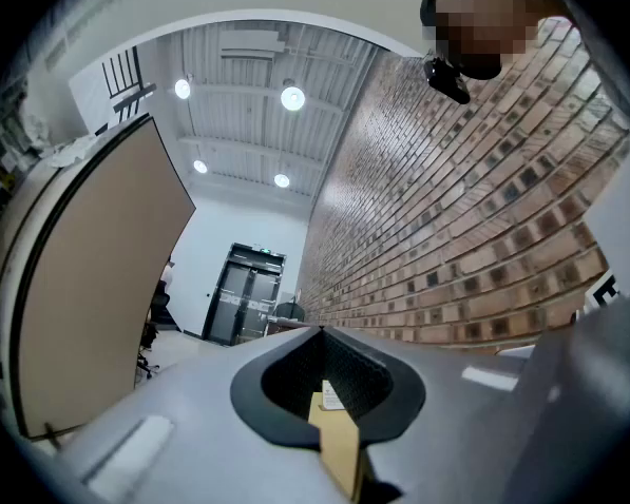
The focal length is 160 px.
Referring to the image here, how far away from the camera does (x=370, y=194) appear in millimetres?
1097

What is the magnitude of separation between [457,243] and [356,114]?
3.10m

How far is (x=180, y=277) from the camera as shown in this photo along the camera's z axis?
3867 millimetres

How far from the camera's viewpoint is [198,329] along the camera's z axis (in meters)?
3.54

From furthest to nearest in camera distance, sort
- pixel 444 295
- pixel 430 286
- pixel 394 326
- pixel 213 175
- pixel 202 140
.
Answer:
pixel 213 175, pixel 202 140, pixel 394 326, pixel 430 286, pixel 444 295

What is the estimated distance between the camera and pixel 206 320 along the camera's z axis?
3687 mm

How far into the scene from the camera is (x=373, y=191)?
42.58 inches

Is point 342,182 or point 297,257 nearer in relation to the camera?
point 342,182

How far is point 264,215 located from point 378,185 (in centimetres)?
499.0

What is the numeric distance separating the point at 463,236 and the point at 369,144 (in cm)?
139.6

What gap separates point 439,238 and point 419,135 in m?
0.60

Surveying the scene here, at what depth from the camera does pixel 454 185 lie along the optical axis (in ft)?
1.37

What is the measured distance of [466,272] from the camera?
0.34 m

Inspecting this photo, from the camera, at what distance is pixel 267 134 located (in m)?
3.99

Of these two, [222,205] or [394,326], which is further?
[222,205]

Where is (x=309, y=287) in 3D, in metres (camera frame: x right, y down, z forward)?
(-0.088, 0.581, 2.569)

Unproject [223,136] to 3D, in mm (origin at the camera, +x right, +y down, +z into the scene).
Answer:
(-2910, -3636, 3966)

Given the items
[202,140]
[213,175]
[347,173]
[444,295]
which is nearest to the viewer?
[444,295]

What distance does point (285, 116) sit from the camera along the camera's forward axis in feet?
11.47

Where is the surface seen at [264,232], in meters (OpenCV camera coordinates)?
(-1.693, -0.653, 5.166)

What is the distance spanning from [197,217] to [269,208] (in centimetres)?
253.5

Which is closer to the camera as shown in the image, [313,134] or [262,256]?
[313,134]

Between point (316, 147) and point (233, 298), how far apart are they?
5113mm
